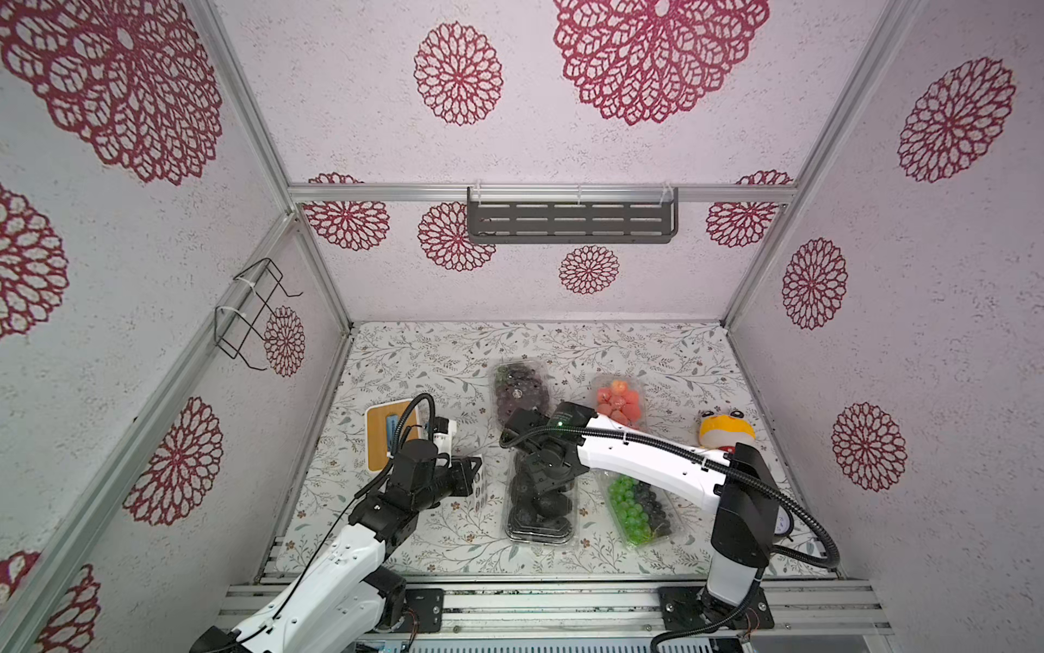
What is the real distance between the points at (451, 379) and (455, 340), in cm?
14.8
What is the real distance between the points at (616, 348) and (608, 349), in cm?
2.5
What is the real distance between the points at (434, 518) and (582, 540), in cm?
31.4
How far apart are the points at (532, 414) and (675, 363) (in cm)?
66.2
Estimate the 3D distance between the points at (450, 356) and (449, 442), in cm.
44.7
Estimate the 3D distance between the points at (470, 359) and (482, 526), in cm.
46.8
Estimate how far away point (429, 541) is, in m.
0.840
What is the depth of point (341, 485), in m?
0.915
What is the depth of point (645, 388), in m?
1.080
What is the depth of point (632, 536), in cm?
79.1
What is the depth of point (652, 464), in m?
0.507
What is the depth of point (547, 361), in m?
1.149
